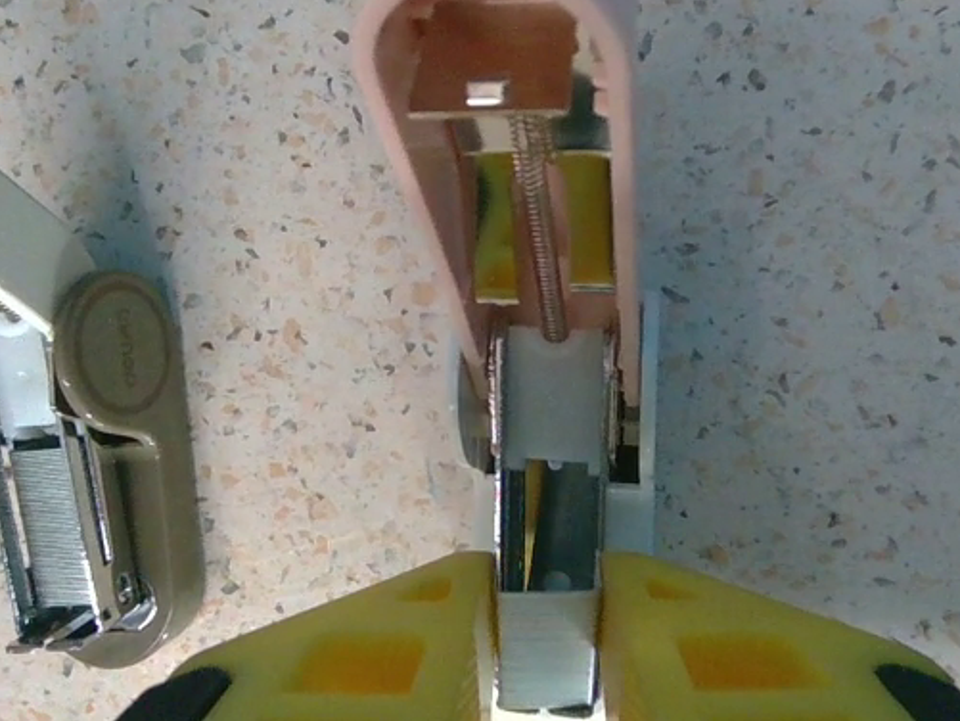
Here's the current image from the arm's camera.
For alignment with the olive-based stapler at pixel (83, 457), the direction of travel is left.
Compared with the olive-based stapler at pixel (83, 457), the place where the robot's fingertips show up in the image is lower.
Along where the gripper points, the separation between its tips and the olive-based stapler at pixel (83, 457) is 24mm.
